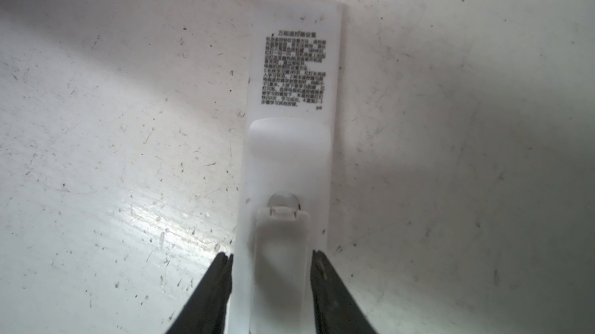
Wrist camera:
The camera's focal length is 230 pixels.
<question>What lateral offset do the fingertips have to make up to be aligned with the remote at (293, 145) (centimetres)?</question>
<answer>right 1.3</answer>
<question>Is the remote at (293, 145) still farther away than 5 cm along the line the tool tip is pointing? (Y/N)</question>
<answer>N.</answer>
<question>In the eye-in-hand camera, how far vertically is the remote at (293, 145) from the gripper's approach line (centimetres)?</question>
<answer>up 3.1</answer>
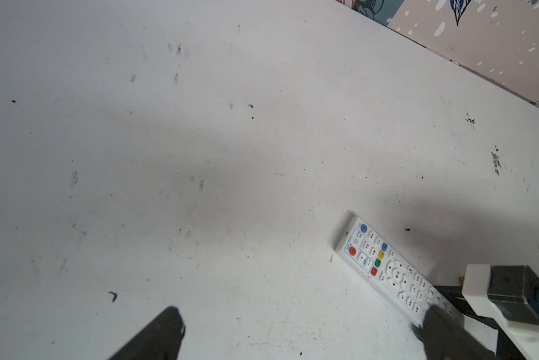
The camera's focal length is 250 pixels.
<question>What lateral offset do the fingertips have to make up to be aligned with the remote control at (380, 262) (centimetres)?</question>
<answer>right 9.5</answer>
<question>Is the remote control at (380, 262) still farther away than 7 cm along the line the tool tip is pointing? (Y/N)</question>
<answer>Y.</answer>
